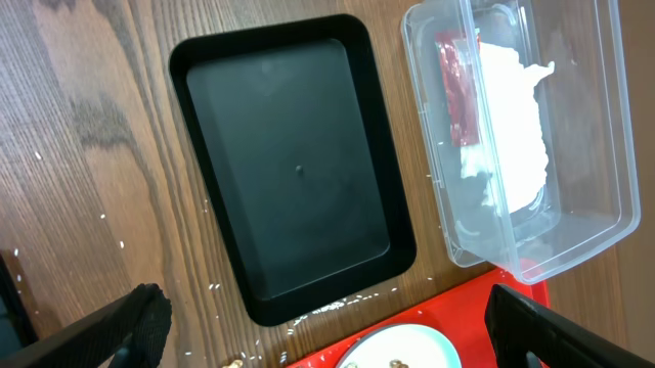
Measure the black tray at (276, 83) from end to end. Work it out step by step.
Actual size ≈ 28.5 cm
Endpoints: (261, 29), (345, 295)
Apparent size = sqrt((345 - 261)^2 + (295 - 29)^2) = 279 px
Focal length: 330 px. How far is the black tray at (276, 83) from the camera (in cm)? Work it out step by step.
Distance from the camera = focal length * actual size / apparent size = 330 * 28.5 / 279 = 33.7 cm
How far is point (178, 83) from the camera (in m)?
0.303
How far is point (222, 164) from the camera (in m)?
0.331
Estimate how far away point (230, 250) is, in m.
0.330
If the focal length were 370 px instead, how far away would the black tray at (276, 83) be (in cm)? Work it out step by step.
Distance from the camera = focal length * actual size / apparent size = 370 * 28.5 / 279 = 37.8 cm
